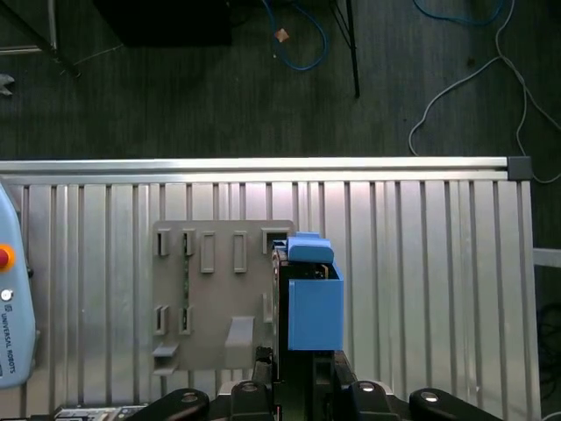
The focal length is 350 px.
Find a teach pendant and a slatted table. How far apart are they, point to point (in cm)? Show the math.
Teach pendant: pixel (13, 299), depth ≈ 45.6 cm
Slatted table: pixel (421, 281), depth ≈ 53.0 cm
Gap in the image plane ≈ 57.2 cm
Depth gap = 53.0 - 45.6 = 7.4 cm
Straight-line distance = √(gap in the image plane² + depth gap²) = √(57.2² + 7.4²) = 57.7 cm
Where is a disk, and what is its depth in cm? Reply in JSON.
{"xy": [311, 299], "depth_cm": 12.1}
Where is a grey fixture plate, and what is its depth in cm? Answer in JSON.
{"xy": [211, 290], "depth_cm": 50.3}
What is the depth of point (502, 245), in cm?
53.7
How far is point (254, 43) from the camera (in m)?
1.392
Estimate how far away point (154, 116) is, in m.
1.355
